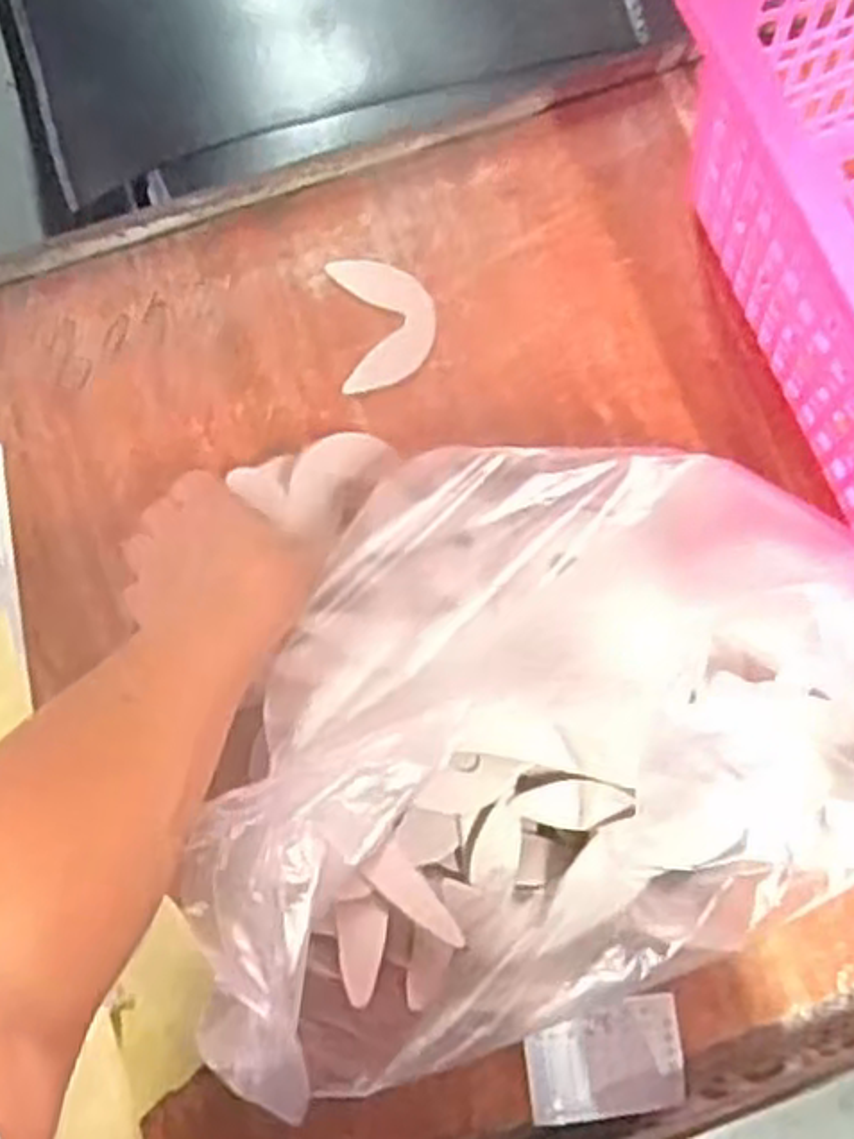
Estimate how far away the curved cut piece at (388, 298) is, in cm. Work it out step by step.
Edge pixels: (363, 258), (363, 395)
True size ≈ 7.0 cm
Size in the image = 395 − 258 = 137 px
Focal length ≈ 1180 px
Distance from the camera = focal length × true size ÷ size in the image = 1180 × 7.0 ÷ 137 = 60.3 cm
